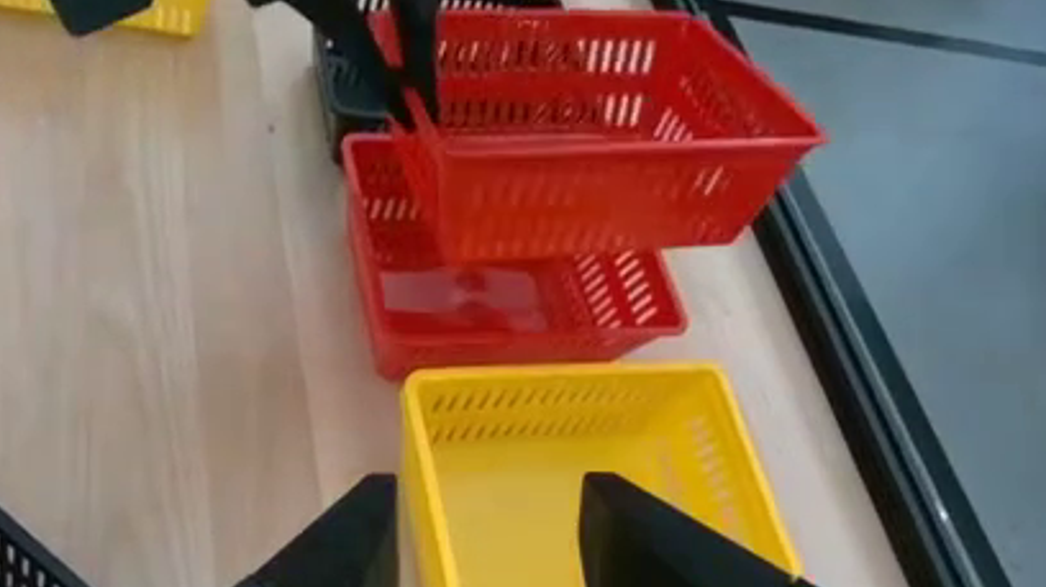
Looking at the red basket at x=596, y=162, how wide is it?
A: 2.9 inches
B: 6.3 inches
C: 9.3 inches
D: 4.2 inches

B

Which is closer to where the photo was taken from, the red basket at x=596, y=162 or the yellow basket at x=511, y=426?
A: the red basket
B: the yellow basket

A

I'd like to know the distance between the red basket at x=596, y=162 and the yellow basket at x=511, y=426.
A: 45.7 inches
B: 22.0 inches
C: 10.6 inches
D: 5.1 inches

D

